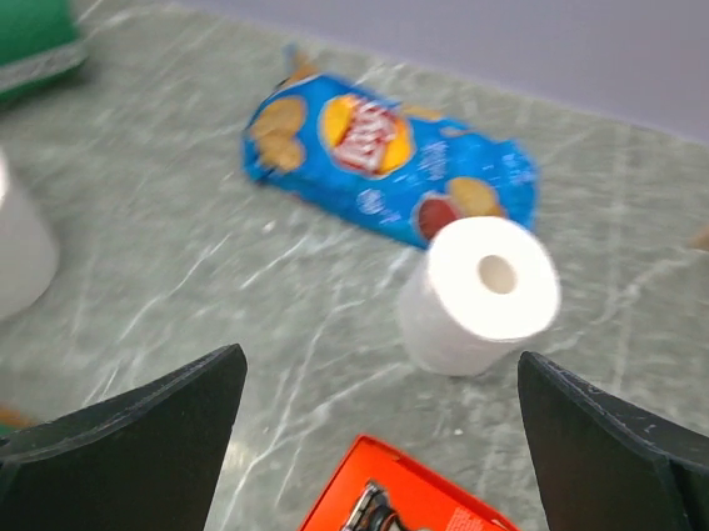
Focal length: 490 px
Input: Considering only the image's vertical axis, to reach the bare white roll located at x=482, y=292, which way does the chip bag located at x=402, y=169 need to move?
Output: down
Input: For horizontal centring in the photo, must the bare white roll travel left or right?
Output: left
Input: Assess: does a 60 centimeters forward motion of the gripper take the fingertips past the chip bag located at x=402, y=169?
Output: yes
